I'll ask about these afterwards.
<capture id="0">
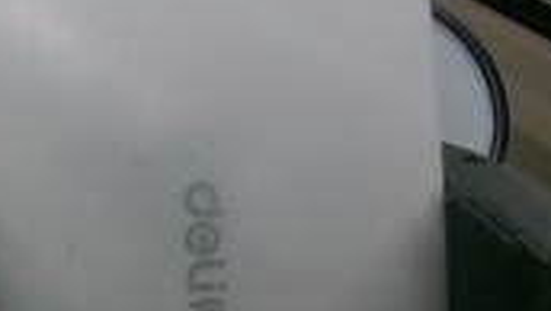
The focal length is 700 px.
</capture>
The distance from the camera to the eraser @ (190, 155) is 8.3 centimetres.
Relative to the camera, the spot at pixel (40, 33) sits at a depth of 8.0 centimetres.
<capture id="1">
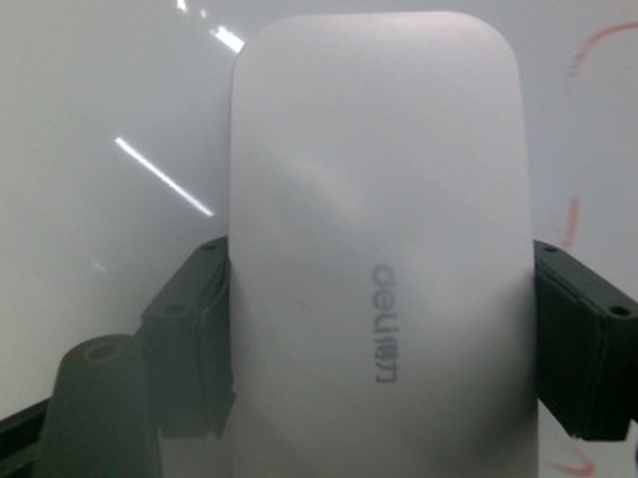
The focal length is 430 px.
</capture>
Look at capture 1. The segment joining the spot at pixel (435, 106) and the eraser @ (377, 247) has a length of 3.1 centimetres.
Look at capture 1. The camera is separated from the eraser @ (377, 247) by 8.3 centimetres.
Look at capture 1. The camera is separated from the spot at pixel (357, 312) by 8.2 centimetres.
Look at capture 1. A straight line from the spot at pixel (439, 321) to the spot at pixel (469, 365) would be 1.0 centimetres long.
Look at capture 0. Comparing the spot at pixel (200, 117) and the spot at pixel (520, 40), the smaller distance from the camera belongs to the spot at pixel (200, 117).
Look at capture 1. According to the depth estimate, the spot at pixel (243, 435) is 8.4 centimetres from the camera.
